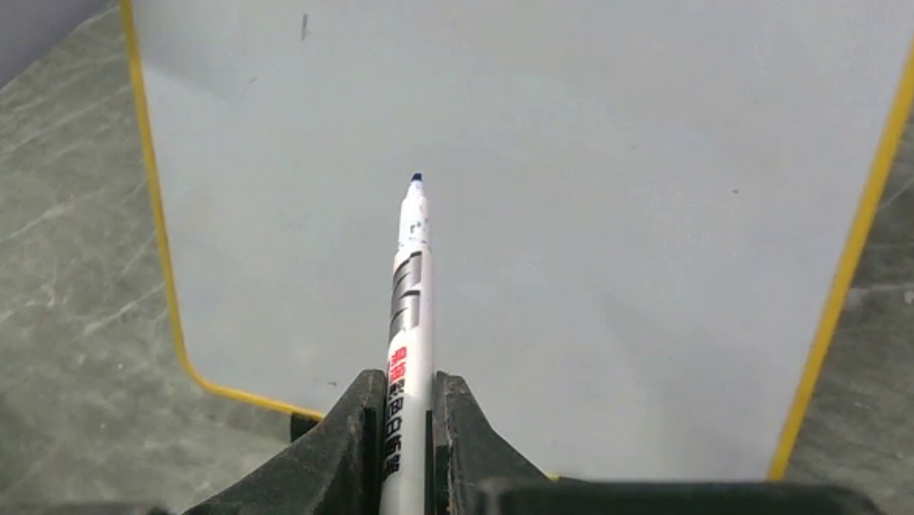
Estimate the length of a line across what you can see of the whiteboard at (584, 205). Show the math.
True size ≈ 34.8 cm
Edges: (155, 205), (874, 205)
Size in pixels = 874 - 155 = 719 px
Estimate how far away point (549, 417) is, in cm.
35.0
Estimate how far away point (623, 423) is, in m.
0.337
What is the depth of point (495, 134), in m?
0.294
